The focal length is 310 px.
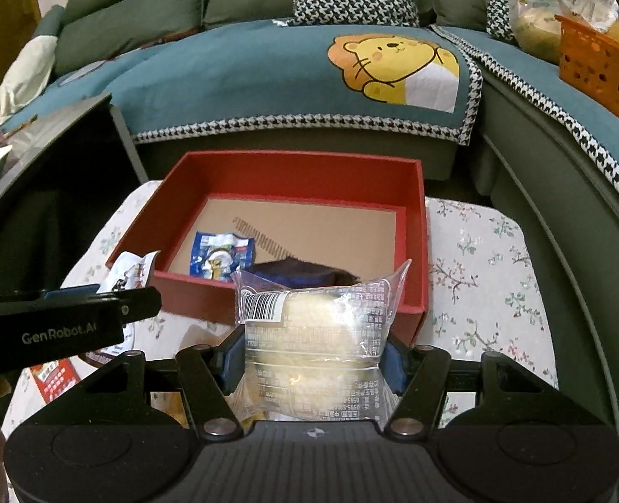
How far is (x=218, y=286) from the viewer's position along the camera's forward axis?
22.9 cm

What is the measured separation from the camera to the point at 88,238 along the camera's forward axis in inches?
20.74

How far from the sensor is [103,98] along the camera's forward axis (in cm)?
44.8

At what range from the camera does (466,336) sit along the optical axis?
9.88 inches

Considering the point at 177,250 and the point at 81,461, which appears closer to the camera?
the point at 81,461

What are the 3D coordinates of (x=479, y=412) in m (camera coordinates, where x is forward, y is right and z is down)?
(0.055, 0.037, 0.034)

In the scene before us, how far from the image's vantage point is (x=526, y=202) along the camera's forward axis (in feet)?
1.302

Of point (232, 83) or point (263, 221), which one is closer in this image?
point (263, 221)

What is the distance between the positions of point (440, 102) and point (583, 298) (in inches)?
15.04

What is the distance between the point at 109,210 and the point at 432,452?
0.693 metres

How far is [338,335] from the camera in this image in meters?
0.117

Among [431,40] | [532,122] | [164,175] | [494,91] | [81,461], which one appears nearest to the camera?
[81,461]

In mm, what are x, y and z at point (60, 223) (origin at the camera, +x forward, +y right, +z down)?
(464, -473, -57)

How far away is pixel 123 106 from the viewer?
515 mm

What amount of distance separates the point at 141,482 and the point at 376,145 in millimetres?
591

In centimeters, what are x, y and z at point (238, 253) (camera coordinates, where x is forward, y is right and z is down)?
(32.1, -7.3, 0.2)

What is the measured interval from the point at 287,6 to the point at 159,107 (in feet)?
1.916

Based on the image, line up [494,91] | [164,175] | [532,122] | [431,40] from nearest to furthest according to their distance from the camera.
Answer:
[532,122]
[494,91]
[431,40]
[164,175]

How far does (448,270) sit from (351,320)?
0.221 metres

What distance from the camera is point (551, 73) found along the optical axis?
1.206 feet

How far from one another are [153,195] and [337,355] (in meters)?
0.284

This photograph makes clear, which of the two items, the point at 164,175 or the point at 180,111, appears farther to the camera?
the point at 164,175

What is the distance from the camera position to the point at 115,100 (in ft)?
1.661
